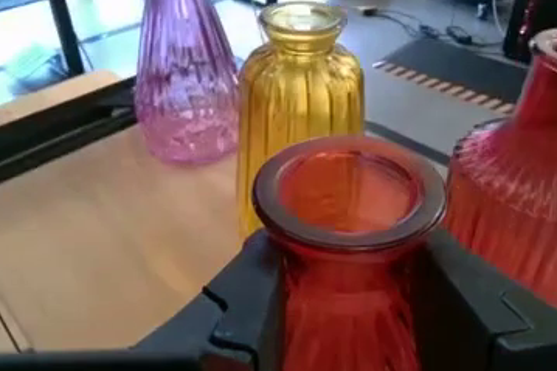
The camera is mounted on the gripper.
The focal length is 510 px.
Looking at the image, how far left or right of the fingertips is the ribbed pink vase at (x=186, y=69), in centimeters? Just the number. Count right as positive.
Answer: -7.2
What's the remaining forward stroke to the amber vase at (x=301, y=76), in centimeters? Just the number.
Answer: 10.9
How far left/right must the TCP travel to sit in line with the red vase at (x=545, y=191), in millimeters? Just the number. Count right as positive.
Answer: 61
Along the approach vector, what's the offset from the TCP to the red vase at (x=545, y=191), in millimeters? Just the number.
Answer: 37
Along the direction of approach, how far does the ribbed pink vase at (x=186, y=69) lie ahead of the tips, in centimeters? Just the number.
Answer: 18.7
